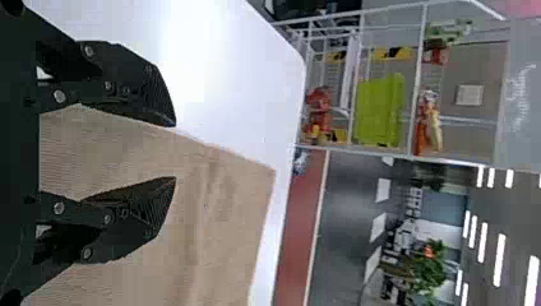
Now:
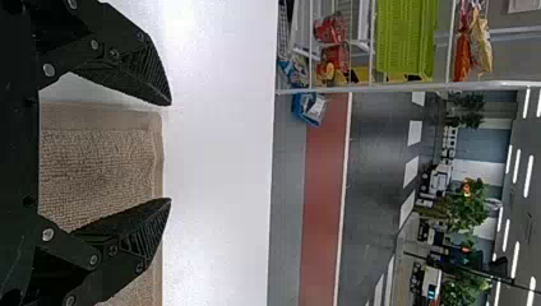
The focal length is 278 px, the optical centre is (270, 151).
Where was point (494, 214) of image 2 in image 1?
[453, 277]
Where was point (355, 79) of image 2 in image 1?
[335, 139]
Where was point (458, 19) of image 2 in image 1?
[418, 107]
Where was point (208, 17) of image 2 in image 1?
[268, 118]
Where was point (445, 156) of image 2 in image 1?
[410, 215]
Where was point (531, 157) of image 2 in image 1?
[484, 224]
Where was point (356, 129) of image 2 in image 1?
[331, 182]
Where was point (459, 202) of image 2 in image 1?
[422, 262]
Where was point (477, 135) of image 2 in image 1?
[439, 198]
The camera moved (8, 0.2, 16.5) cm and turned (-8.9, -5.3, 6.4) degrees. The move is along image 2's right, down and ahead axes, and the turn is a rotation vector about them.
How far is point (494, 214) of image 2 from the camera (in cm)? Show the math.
Match in image 1: (453, 277)
Lens distortion: small
With the camera's turn undone = (453, 277) rotated by (8.9, 5.3, -6.4) degrees = (492, 212)
Shift in x = 492 − 494 = -2 px, too small to triangulate
Estimated depth ≈ 930.8 cm
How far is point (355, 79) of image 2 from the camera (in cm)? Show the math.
Match in image 1: (335, 139)
Lens distortion: small
With the camera's turn undone = (335, 139) rotated by (8.9, 5.3, -6.4) degrees = (360, 85)
Shift in y = 85 − 79 = 6 px, too small to triangulate
Estimated depth ≈ 185.8 cm
